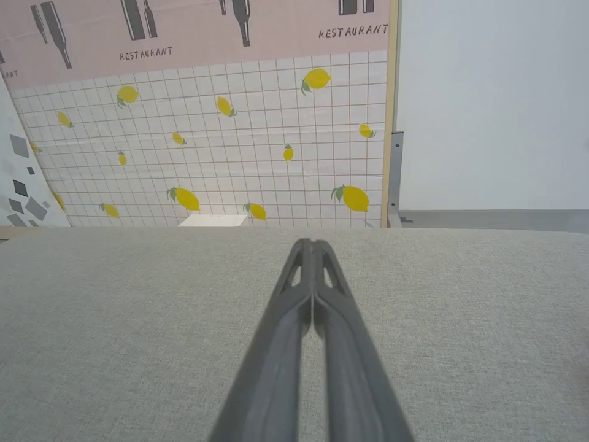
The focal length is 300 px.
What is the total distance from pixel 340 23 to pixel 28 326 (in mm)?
848

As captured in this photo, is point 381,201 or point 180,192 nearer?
point 381,201

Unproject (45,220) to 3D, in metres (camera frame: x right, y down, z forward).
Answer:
(-1.053, -0.004, 1.273)

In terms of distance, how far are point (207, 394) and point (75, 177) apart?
121.3cm

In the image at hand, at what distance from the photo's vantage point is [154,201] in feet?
3.663

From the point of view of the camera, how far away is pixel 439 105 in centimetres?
94.4

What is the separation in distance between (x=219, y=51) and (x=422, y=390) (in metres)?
0.909

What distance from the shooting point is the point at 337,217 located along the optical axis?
99.3cm

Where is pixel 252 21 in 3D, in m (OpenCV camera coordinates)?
(-0.109, -0.524, 0.785)

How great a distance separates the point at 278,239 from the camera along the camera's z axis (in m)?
0.452

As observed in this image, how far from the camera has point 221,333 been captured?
29.1 cm

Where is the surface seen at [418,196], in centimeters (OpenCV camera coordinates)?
(45.5, -8.9, 109.4)

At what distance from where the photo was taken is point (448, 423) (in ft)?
0.658

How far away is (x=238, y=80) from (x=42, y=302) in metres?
0.722

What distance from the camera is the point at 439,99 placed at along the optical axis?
93.6 centimetres

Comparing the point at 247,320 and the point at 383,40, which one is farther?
the point at 383,40

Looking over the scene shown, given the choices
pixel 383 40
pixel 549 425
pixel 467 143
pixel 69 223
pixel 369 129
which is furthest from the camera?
pixel 69 223

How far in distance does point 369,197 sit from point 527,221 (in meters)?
0.588

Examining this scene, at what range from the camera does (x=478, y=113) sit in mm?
931

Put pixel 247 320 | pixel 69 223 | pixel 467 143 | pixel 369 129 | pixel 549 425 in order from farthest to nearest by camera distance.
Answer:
1. pixel 69 223
2. pixel 467 143
3. pixel 369 129
4. pixel 247 320
5. pixel 549 425

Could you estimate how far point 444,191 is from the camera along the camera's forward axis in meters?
1.066

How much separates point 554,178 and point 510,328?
1006 millimetres
